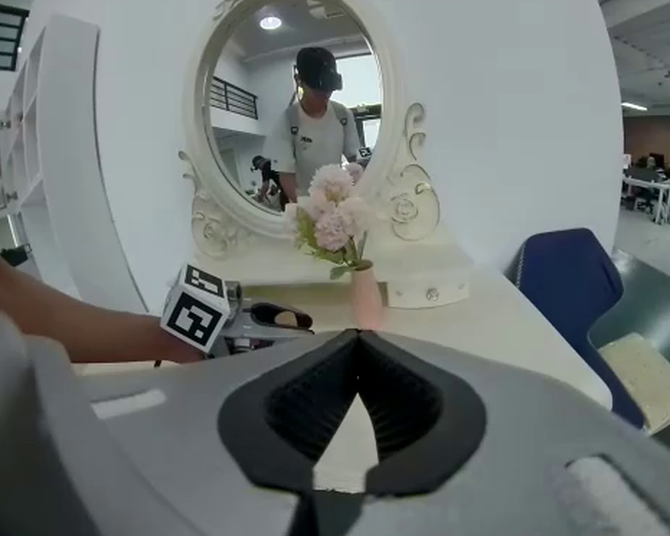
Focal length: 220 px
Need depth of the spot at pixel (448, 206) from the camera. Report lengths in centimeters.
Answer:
44.0 centimeters.
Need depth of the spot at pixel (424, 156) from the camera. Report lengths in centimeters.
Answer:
39.4 centimeters.
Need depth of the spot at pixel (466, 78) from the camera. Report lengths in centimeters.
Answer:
30.0 centimeters.
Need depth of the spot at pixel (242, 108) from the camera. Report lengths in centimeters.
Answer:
42.9 centimeters.
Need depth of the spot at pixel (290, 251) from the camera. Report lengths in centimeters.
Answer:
54.9 centimeters.
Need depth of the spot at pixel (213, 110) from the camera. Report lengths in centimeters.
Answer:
43.2 centimeters.
